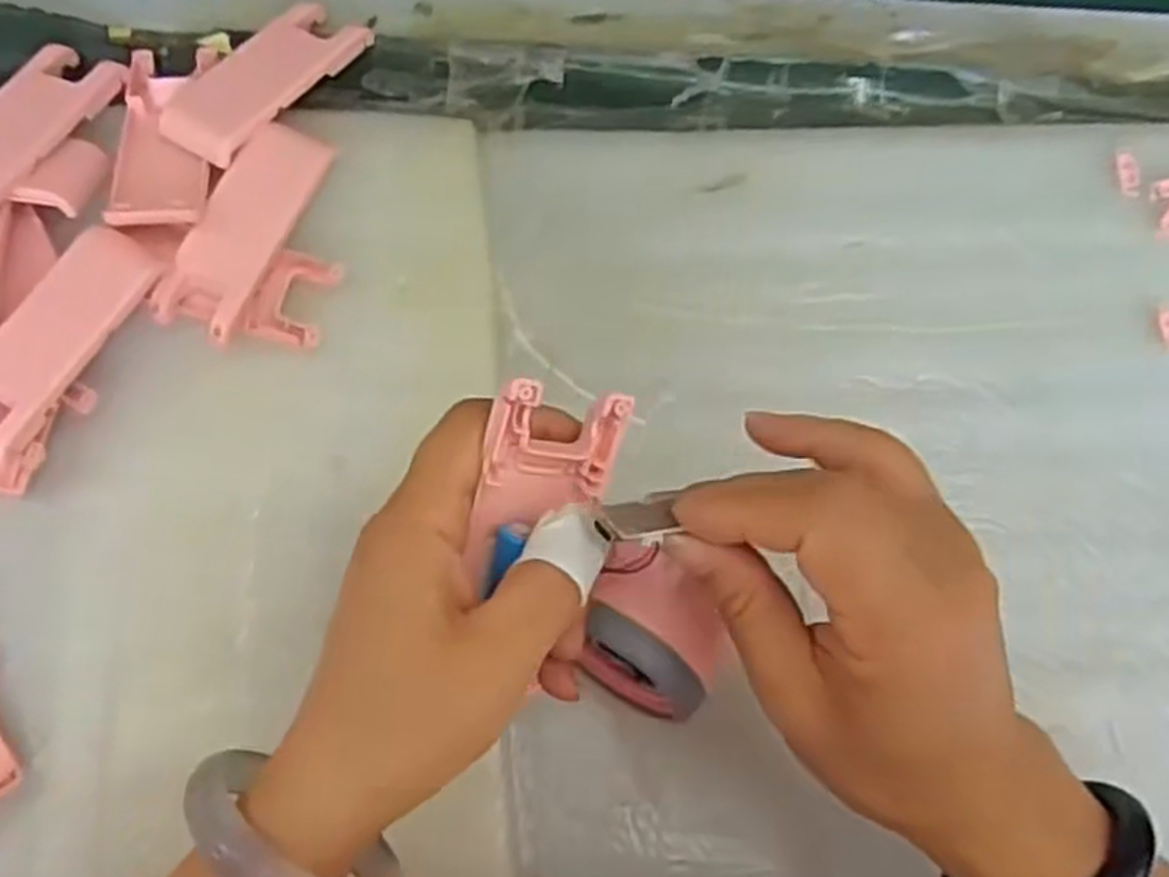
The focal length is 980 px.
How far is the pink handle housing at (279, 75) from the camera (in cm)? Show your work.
Endpoints: (202, 159), (363, 25)
True size ≈ 9.3 cm
Size in pixels = √((363 - 202)² + (159 - 25)²) = 209 px
Depth = focal length · true size / size in pixels = 980 · 9.3 / 209 = 43.6 cm
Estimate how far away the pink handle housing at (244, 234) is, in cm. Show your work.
Endpoints: (276, 122), (276, 342)
True size ≈ 9.4 cm
Size in pixels = 342 - 122 = 220 px
Depth = focal length · true size / size in pixels = 980 · 9.4 / 220 = 41.9 cm
